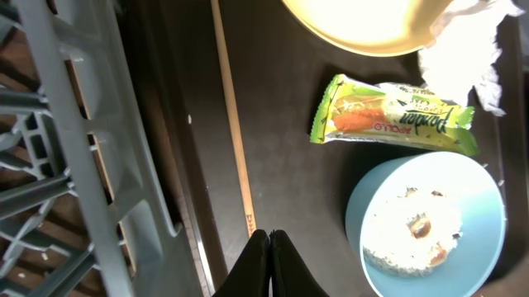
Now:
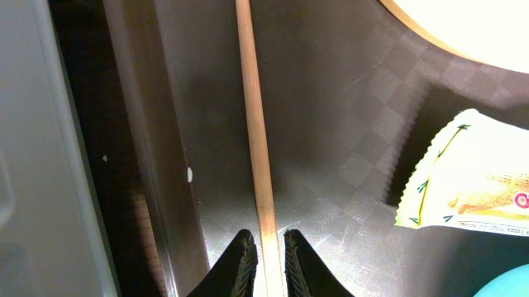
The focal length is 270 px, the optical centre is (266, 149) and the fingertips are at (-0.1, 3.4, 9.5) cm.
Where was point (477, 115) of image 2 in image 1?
[345, 77]
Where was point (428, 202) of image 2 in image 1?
[327, 128]
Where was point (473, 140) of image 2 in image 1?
[346, 91]
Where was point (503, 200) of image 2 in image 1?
[367, 126]
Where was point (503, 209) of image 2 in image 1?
[367, 130]
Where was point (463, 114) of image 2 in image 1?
[337, 76]
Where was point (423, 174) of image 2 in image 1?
[323, 112]
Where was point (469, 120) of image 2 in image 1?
[341, 79]
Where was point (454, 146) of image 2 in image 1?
[337, 95]
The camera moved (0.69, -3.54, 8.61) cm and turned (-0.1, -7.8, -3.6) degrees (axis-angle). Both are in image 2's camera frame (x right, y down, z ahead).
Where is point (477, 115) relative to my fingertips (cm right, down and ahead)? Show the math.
In image 1: (345, 77)
Lens distortion: small
Without the rotation = (345, 77) rotated by (0.1, 7.8, 3.6) degrees = (392, 79)
Shift in x = 392 - 477 = -85 px
Pixels from centre = 392 - 266 = 126 px
Depth = (focal length × move right - pixels from centre × move ahead) / shift = (270 × 0.69 - 126 × 8.61) / (-85) = (186.3 - 1084.86) / (-85) = -898.56 / (-85) = 10.6 cm
Right of the camera = (x - centre x) × depth / focal length = (477 - 266) × 10.6 / 270 = 8.3 cm
Down from the camera = (y - centre y) × depth / focal length = (115 - 149) × 10.6 / 270 = -1.3 cm
Offset = (right, down, depth) - fingertips = (8.3, -1.3, 10.6) - (-0.1, 3.4, 9.5) = (8.4, -4.7, 1.1) cm
If I closed now, would that point be between the fingertips? no
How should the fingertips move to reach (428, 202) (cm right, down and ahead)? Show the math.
In image 1: (327, 128)
Lens distortion: small
Without the rotation = (327, 128) rotated by (0.1, 7.8, 3.6) degrees = (368, 132)
Shift in y = 132 - 202 = -70 px
Pixels from centre = 132 - 149 = -17 px
Depth = (focal length × move down - pixels from centre × move ahead) / shift = (270 × (-3.54) - (-17) × 8.61) / (-70) = (-955.8 - (-146.37)) / (-70) = -809.43 / (-70) = 11.6 cm
Right of the camera = (x - centre x) × depth / focal length = (428 - 266) × 11.6 / 270 = 7.0 cm
Down from the camera = (y - centre y) × depth / focal length = (202 - 149) × 11.6 / 270 = 2.3 cm
Offset = (right, down, depth) - fingertips = (7.0, 2.3, 11.6) - (-0.1, 3.4, 9.5) = (7.1, -1.1, 2.1) cm
If I closed now, would that point be between the fingertips? no
